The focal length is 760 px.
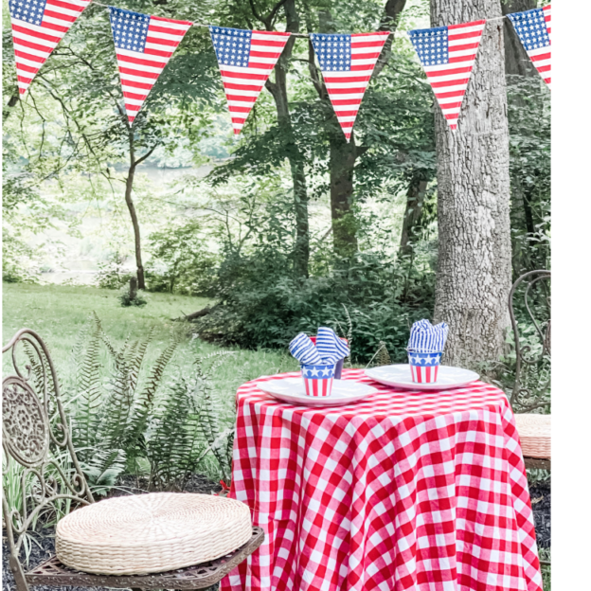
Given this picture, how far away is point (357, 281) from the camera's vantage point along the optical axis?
215 inches

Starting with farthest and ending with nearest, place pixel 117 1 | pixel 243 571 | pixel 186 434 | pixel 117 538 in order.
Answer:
pixel 117 1 > pixel 186 434 > pixel 243 571 > pixel 117 538

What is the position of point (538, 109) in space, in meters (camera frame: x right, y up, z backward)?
(1.74, 1.33, -5.58)

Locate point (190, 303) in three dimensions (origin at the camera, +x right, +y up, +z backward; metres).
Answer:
(-0.76, -0.06, -5.57)

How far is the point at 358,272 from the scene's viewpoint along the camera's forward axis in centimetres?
548

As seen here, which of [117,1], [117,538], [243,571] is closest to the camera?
[117,538]

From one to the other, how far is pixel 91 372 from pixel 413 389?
210cm

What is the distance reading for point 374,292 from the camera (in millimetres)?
5456

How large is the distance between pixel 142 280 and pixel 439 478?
398 centimetres

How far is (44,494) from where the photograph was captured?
80.8 inches

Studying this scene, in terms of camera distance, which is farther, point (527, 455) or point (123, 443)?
point (123, 443)

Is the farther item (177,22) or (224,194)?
(224,194)

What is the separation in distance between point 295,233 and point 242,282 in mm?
523

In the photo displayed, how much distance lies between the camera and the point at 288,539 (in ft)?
6.69

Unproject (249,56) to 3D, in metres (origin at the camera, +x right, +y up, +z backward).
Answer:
(-0.16, 0.81, -2.60)

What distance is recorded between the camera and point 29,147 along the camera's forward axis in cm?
562

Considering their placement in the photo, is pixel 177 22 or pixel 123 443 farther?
pixel 123 443

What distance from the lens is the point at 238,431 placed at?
2.08m

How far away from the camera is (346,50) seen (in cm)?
268

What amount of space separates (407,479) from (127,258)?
160 inches

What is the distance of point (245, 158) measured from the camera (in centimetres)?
555

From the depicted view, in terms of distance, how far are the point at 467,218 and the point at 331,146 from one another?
1.77m

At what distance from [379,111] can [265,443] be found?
3994mm
